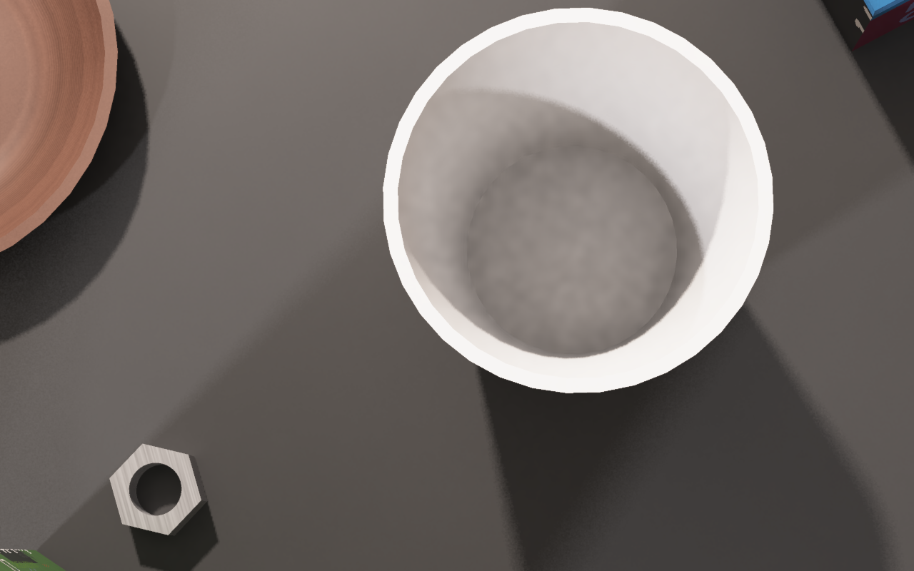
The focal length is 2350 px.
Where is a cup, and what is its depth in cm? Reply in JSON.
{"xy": [578, 200], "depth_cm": 56.0}
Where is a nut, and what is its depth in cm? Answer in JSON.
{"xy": [130, 480], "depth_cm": 54.9}
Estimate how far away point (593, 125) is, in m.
0.546
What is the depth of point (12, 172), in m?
0.563
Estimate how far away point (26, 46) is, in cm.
56.8
